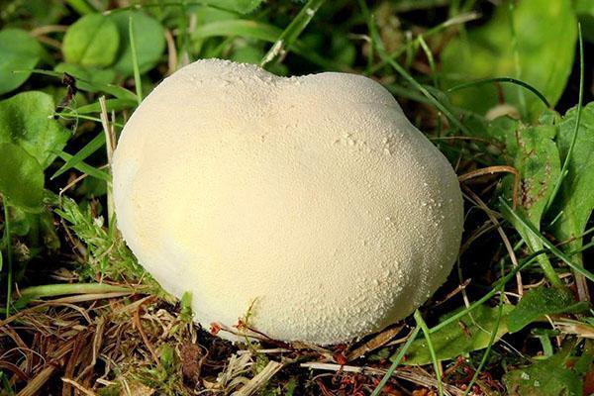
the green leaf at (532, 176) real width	0.01 m
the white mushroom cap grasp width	0.06 m
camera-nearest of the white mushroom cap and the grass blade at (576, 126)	the white mushroom cap
